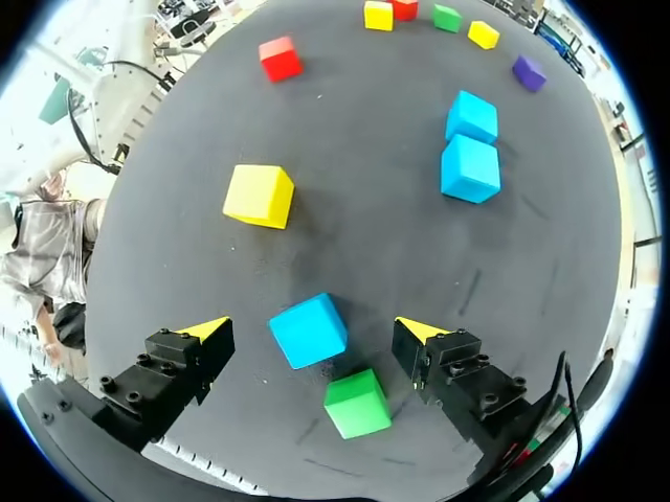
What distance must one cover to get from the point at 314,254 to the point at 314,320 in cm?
4.6

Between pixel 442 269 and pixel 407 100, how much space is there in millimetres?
127

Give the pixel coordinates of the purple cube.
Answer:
[529,71]

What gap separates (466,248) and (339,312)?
3.52 inches

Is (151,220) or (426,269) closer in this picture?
(426,269)

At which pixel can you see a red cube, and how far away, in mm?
(280, 58), 132 mm

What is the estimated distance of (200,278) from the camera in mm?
148

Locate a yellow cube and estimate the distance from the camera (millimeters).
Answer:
[259, 195], 112 millimeters

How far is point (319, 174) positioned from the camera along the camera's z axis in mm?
140

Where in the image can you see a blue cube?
(309, 327)

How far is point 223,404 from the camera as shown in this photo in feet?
0.442

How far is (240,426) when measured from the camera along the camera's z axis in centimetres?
13.0

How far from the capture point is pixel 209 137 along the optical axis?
0.162m

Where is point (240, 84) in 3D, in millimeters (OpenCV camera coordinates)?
(-80, -158, 166)

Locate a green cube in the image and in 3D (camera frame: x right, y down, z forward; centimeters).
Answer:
[356, 402], at (1.8, 8.2, 9.2)

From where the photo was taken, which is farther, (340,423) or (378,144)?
(378,144)

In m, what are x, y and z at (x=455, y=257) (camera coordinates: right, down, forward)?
(0.083, 0.009, 0.119)

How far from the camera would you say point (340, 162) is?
0.453 ft

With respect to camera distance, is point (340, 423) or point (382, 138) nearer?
point (340, 423)

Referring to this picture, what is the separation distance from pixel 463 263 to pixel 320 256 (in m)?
0.090

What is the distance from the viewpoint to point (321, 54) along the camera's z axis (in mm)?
154

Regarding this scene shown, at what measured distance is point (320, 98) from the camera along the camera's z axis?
0.147 metres
